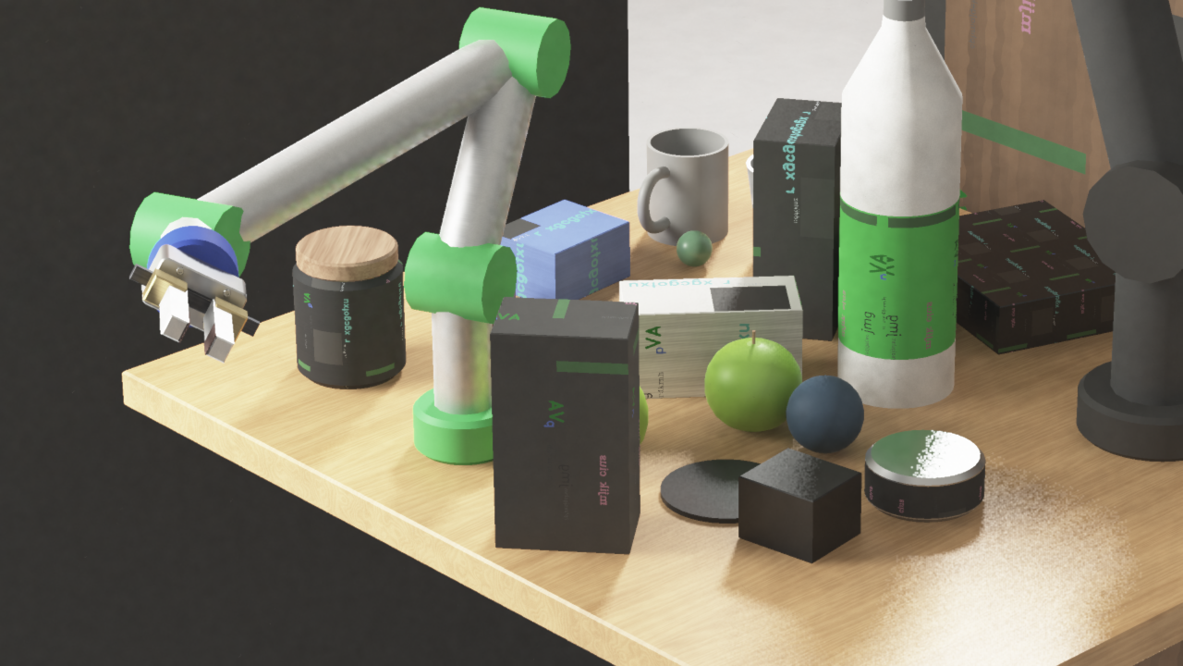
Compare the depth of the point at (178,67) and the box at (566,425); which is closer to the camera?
The box at (566,425).
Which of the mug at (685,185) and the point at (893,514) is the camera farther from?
The mug at (685,185).
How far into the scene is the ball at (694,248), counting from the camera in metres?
3.11 m.
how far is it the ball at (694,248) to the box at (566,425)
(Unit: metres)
0.50 m.
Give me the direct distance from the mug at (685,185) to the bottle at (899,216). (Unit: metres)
0.36 m.
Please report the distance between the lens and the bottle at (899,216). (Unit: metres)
2.82 m.
